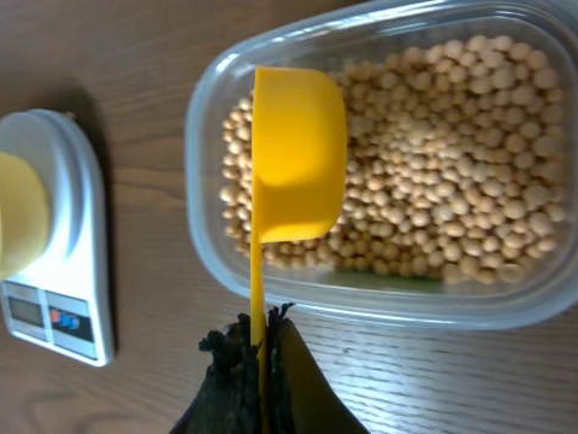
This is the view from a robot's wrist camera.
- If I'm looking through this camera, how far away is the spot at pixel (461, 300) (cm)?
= 14.6
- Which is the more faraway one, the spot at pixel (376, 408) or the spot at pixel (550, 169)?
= spot at pixel (376, 408)
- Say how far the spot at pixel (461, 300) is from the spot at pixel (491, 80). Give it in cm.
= 8.0
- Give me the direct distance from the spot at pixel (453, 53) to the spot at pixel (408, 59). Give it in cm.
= 1.6
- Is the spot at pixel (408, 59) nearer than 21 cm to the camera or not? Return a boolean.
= True
